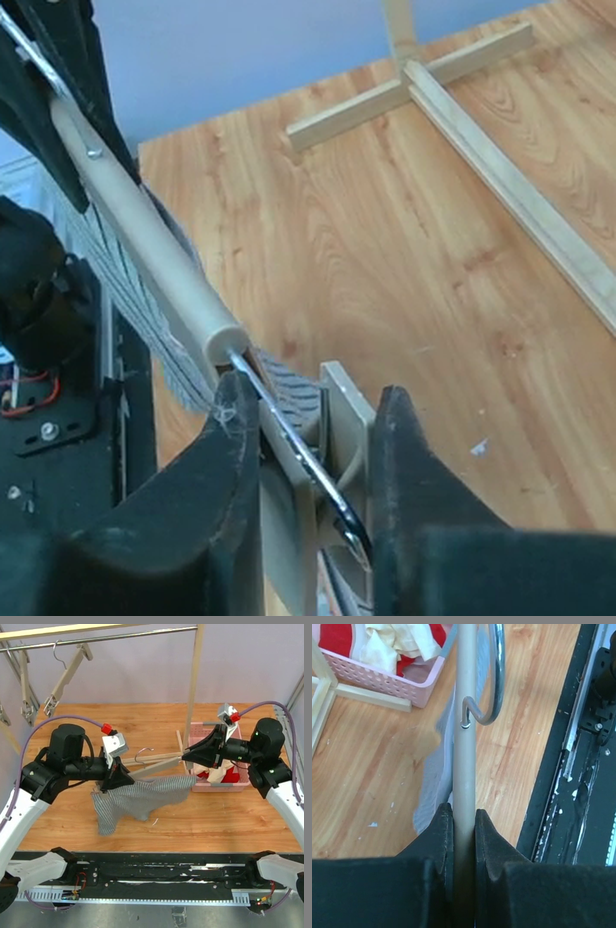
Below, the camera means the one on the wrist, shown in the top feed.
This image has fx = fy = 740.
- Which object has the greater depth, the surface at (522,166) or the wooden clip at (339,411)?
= surface at (522,166)
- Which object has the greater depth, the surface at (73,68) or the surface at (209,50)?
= surface at (209,50)
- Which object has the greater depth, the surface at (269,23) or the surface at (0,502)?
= surface at (269,23)
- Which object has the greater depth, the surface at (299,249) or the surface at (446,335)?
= surface at (299,249)
